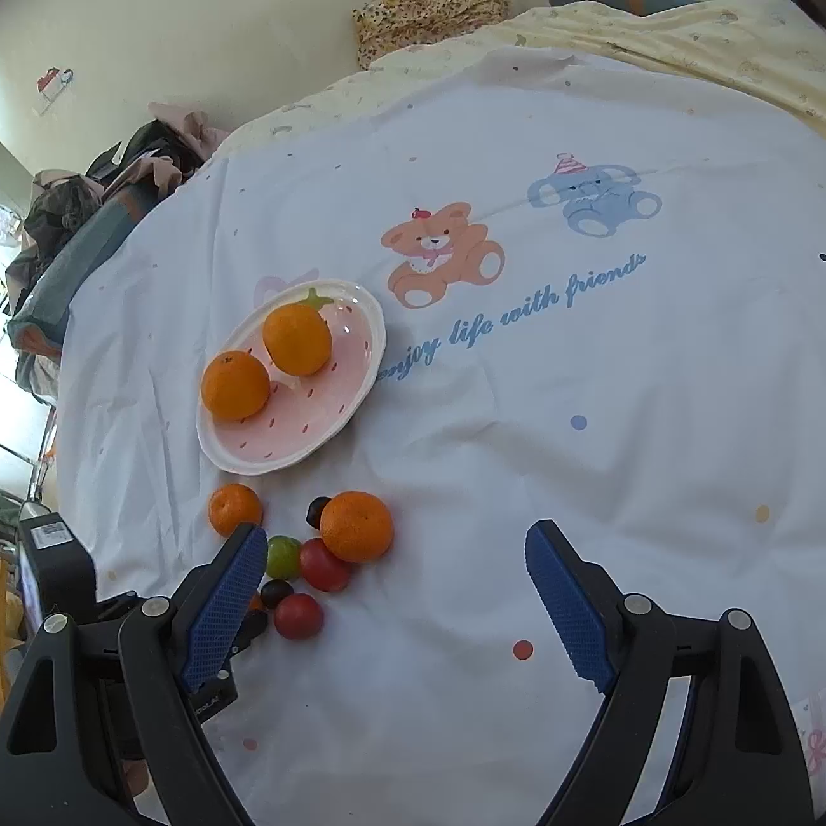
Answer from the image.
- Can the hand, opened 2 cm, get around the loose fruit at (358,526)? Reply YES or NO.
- NO
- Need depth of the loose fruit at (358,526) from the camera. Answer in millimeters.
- Maybe 225 mm.
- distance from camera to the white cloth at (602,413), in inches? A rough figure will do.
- I'd say 8 in.
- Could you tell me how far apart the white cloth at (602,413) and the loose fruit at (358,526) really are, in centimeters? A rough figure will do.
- roughly 16 cm
